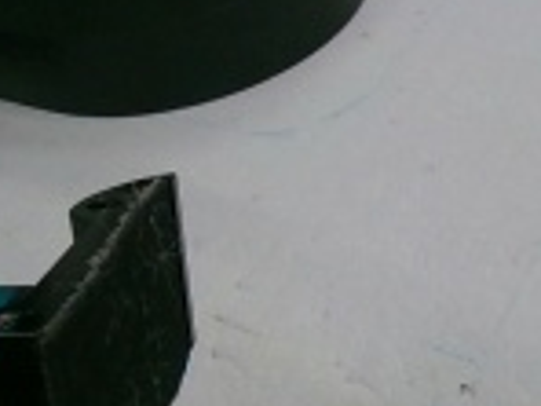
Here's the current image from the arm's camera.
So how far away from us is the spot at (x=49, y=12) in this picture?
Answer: 33.3 cm from the camera.
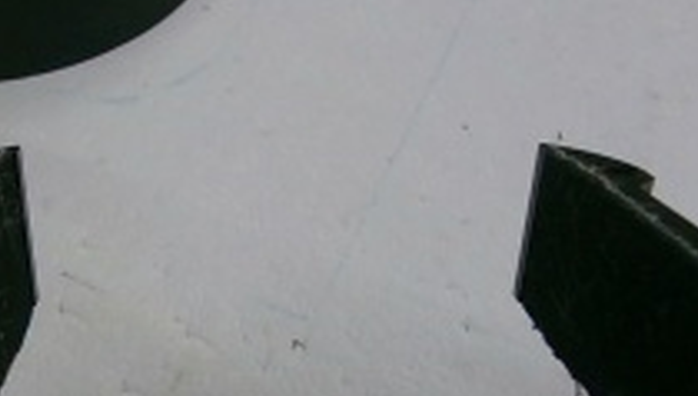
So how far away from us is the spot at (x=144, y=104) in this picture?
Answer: 22.6 cm from the camera.
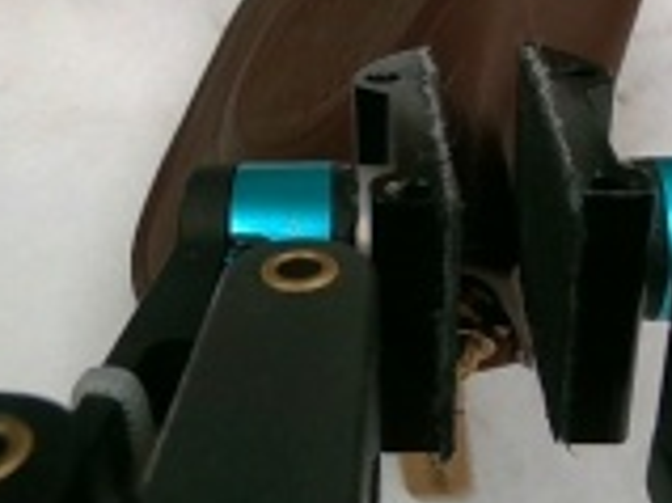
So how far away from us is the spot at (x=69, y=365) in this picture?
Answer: 17.5 cm from the camera.
